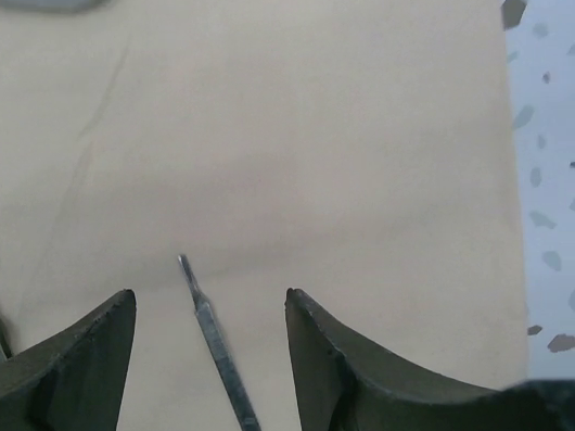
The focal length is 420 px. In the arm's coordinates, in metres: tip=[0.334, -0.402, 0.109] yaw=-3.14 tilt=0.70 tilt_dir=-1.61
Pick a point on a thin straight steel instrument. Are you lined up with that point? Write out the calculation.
Thin straight steel instrument: at (219, 347)
Where the gripper would land if it went straight down: (212, 247)
Offset right in the picture ≈ 0.004 m
Offset up in the picture ≈ -0.059 m
Picture right, in the arm's axes = (cos(yaw), sin(yaw)) = (cos(-3.14), sin(-3.14)) = (-1.000, -0.002)
Picture up, in the arm's axes = (-sin(yaw), cos(yaw)) = (0.002, -1.000)
Move = offset right · picture right + offset up · picture up = 0.004 · (-1.000, -0.002) + (-0.059) · (0.002, -1.000) = (-0.004, 0.059) m
New position = tip + move = (0.334, -0.402) + (-0.004, 0.059) = (0.330, -0.343) m
Distance to move = √((-0.004)² + 0.059²) = 0.059 m
Lined up (within 0.02 m)? 0.059 ≥ 0.02, so no
